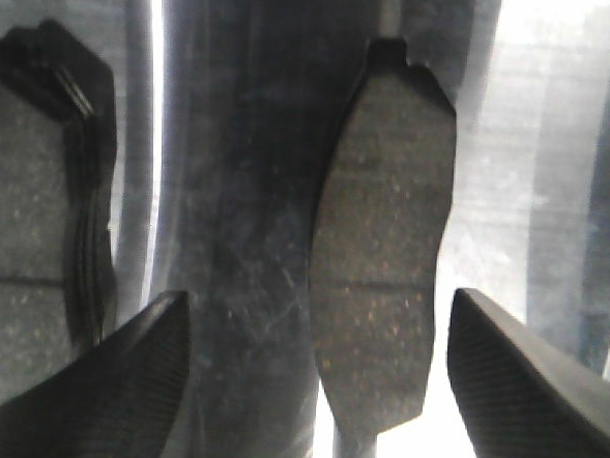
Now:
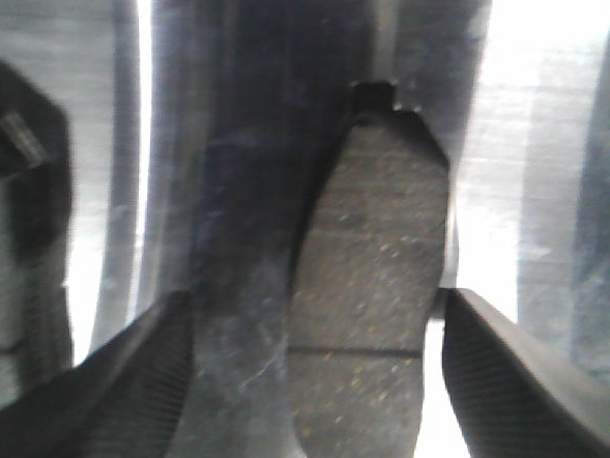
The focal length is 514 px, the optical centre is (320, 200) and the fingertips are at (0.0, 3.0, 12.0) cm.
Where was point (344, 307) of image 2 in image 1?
[362, 243]
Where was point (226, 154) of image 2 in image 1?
[255, 106]
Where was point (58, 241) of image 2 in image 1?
[105, 187]
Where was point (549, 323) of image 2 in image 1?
[549, 269]
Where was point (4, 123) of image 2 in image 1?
[62, 78]
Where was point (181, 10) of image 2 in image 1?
out of view
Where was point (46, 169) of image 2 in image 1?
[96, 120]
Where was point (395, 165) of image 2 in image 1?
[407, 112]
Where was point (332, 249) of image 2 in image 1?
[351, 189]
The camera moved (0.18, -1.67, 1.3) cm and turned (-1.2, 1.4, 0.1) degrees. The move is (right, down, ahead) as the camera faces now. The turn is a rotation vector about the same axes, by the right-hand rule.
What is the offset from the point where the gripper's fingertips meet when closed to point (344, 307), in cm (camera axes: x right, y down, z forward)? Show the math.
Same point in image 1: (362, 243)
Lens distortion: small
Without the rotation = (362, 243) rotated by (1.2, -1.4, -0.1) degrees = (349, 232)
Parallax in y = 232 - 307 = -75 px
Pixels from centre = 232 - 200 = 32 px
Depth = (focal length * move down - pixels from centre * move ahead) / parallax = (514 * (-1.67) - 32 * 1.3) / (-75) = (-858.38 - 41.6) / (-75) = -899.98 / (-75) = 12.0 cm
Right of the camera = (x - centre x) * depth / focal length = (344 - 320) * 12.0 / 514 = 0.6 cm
Down from the camera = (y - centre y) * depth / focal length = (307 - 200) * 12.0 / 514 = 2.5 cm
Offset = (right, down, depth) - fingertips = (0.6, 2.5, 12.0) - (0.0, 3.0, 12.0) = (0.6, -0.5, 0.0) cm
Between the fingers? yes
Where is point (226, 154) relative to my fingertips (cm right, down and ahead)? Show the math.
Same point in image 1: (255, 106)
Lens distortion: small
Without the rotation = (255, 106) rotated by (1.2, -1.4, -0.1) degrees = (242, 95)
Parallax in y = 95 - 154 = -59 px
Pixels from centre = 95 - 200 = -105 px
Depth = (focal length * move down - pixels from centre * move ahead) / parallax = (514 * (-1.67) - (-105) * 1.3) / (-59) = (-858.38 - (-136.5)) / (-59) = -721.88 / (-59) = 12.2 cm
Right of the camera = (x - centre x) * depth / focal length = (226 - 320) * 12.2 / 514 = -2.2 cm
Down from the camera = (y - centre y) * depth / focal length = (154 - 200) * 12.2 / 514 = -1.1 cm
Offset = (right, down, depth) - fingertips = (-2.2, -1.1, 12.2) - (0.0, 3.0, 12.0) = (-2.2, -4.1, 0.2) cm
Between the fingers? no
